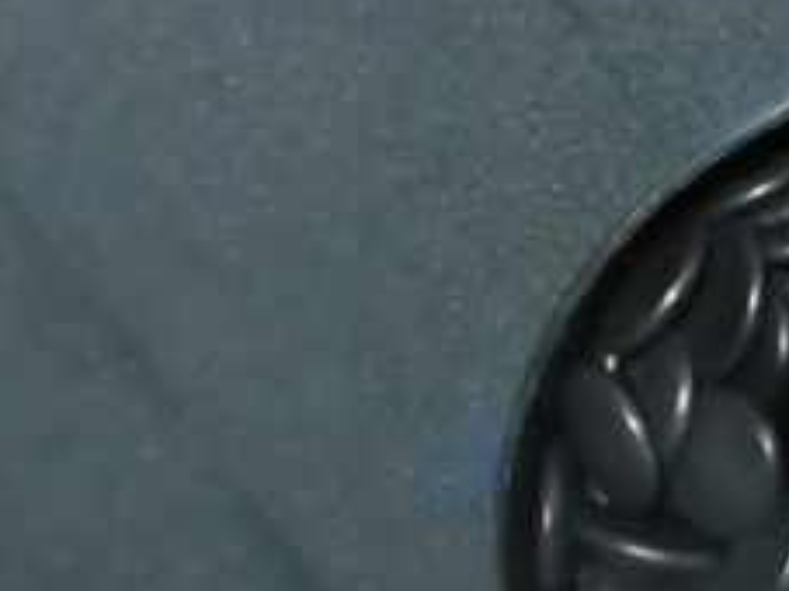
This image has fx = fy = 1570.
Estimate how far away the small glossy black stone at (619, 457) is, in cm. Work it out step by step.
Physical span ~ 2.1 cm
Opposite edges: (575, 369), (645, 509)
Apparent span = sqrt((645 - 575)**2 + (509 - 369)**2) = 157 px
Distance from the camera = focal length * physical span / apparent span = 1570 * 2.1 / 157 = 21.0 cm
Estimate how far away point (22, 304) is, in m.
0.262
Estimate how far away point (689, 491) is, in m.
0.207
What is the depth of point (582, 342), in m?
0.207
